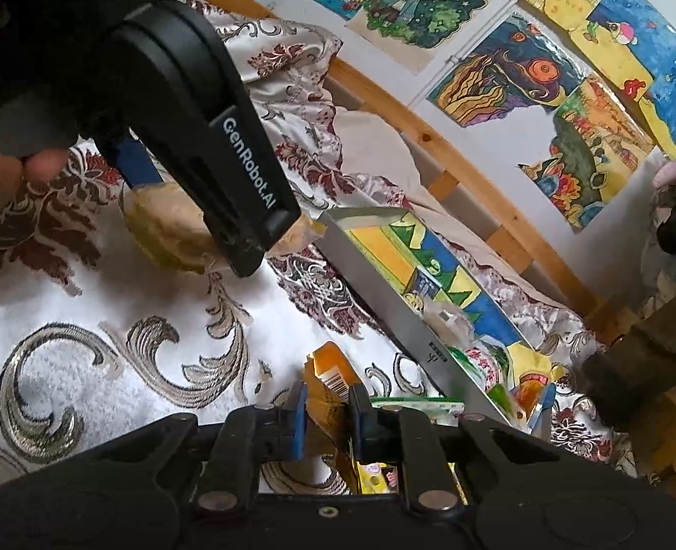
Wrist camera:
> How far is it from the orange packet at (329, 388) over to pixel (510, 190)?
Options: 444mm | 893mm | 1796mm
893mm
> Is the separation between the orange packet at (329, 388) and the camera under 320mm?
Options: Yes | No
Yes
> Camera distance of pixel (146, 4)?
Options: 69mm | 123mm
69mm
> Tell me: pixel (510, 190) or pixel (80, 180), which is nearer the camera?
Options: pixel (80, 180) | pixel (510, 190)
pixel (80, 180)
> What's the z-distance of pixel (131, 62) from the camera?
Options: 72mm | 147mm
72mm
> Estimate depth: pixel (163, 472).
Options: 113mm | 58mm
58mm
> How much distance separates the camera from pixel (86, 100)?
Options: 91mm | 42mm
91mm
